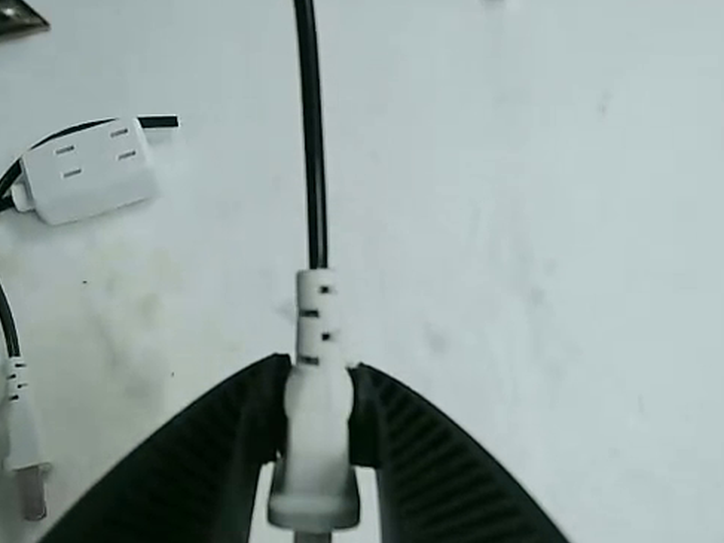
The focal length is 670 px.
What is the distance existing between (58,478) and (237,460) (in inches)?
5.91

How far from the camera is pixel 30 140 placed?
28.9 cm

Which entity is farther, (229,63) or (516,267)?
(229,63)

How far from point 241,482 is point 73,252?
191 millimetres

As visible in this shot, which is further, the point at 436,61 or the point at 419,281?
the point at 436,61

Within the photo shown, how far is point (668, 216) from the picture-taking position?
0.995 feet

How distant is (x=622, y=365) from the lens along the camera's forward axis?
0.265 m

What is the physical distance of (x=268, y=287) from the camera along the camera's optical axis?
0.266 meters

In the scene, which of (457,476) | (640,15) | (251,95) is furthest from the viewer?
(640,15)

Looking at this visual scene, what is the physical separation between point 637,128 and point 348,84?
0.459ft

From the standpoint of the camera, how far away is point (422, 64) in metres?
0.334

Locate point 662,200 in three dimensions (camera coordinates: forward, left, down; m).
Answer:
(0.308, -0.136, -0.032)

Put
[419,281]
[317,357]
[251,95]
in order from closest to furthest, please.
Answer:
1. [317,357]
2. [419,281]
3. [251,95]

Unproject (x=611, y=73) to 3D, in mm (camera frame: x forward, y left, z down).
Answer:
(343, -125, -99)

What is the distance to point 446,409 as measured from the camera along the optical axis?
249 millimetres

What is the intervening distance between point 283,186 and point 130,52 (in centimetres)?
10.4

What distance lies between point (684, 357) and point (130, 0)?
0.303m

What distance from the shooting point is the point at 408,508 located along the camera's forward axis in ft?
0.305

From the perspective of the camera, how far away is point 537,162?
311mm

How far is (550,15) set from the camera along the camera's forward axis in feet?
1.178

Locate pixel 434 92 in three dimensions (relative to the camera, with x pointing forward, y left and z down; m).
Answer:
(0.326, -0.035, -0.086)

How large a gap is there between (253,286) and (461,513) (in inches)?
7.30

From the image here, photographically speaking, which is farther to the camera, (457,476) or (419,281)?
(419,281)
